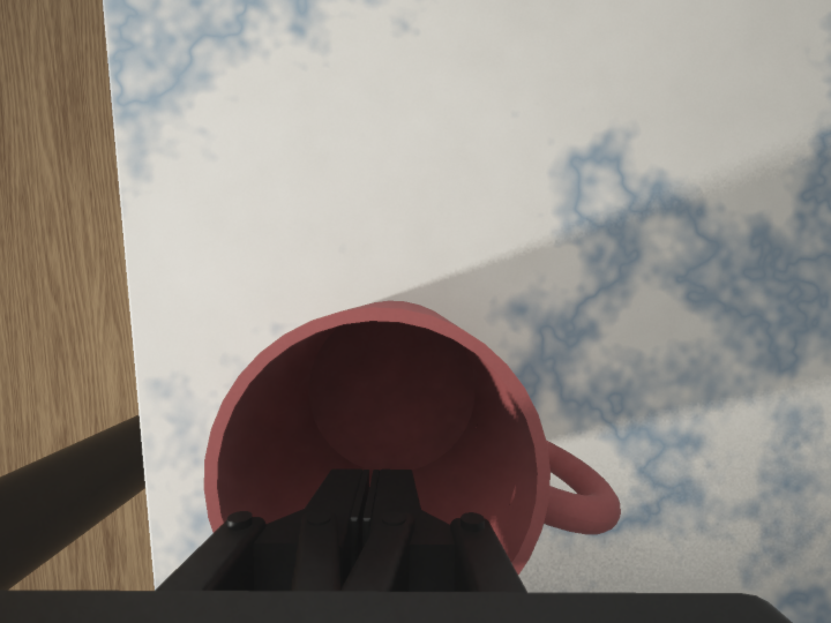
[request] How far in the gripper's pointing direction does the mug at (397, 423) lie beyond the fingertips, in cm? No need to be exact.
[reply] Only counting the approach direction, the mug at (397, 423) is forward of the fingertip plane by 8 cm.
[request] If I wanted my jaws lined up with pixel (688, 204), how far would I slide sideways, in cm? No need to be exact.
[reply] To be in line with pixel (688, 204), the fingertips should slide 13 cm right.
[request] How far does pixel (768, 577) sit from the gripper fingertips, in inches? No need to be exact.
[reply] Pixel (768, 577) lies roughly 8 in from the fingertips.
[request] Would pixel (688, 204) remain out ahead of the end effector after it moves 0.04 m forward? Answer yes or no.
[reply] Yes
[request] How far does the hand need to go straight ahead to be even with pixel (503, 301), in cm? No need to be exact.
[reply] Along the gripper's pointing direction, pixel (503, 301) lies ahead of the fingertips by 8 cm.
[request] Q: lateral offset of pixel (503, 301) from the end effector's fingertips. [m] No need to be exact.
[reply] The sideways correction needed to align the end effector with pixel (503, 301) is 0.05 m right.
